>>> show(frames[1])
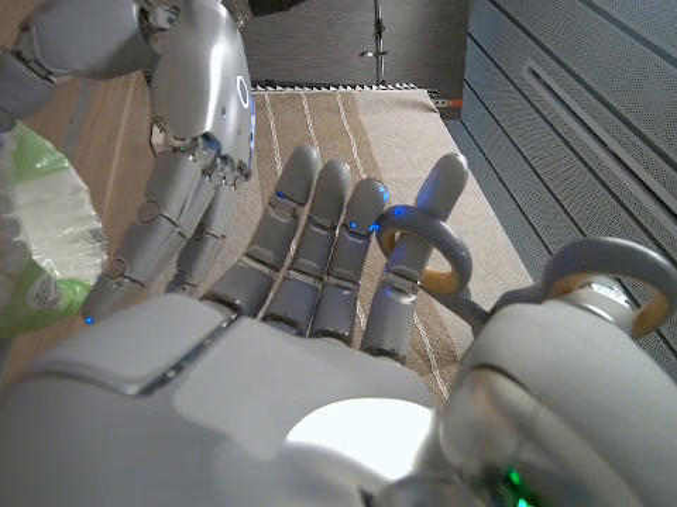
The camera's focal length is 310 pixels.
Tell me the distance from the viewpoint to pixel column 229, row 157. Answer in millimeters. around 227 millimetres
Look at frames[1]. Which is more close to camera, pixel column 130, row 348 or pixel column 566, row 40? pixel column 130, row 348
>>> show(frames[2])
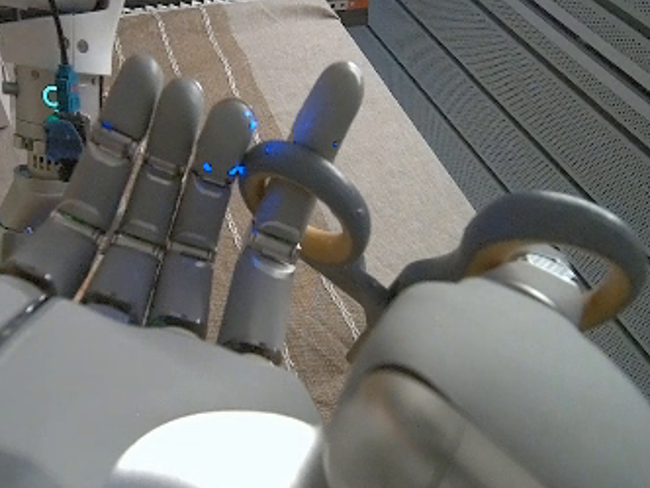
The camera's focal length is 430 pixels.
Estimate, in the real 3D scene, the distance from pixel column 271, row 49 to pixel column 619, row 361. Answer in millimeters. around 1346 millimetres
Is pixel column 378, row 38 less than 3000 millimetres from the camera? yes
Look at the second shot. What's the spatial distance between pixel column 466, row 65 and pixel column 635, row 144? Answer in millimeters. around 619 millimetres
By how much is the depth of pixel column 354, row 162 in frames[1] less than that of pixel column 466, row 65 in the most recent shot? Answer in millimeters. 840 millimetres
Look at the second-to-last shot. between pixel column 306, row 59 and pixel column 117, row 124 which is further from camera pixel column 306, row 59
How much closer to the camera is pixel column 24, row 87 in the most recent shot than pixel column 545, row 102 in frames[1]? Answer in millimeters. 1133 millimetres
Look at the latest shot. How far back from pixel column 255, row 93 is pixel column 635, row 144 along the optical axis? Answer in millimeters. around 426 millimetres
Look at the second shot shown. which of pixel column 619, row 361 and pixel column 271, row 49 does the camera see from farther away pixel column 619, row 361
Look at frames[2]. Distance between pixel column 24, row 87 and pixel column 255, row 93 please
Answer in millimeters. around 674 millimetres
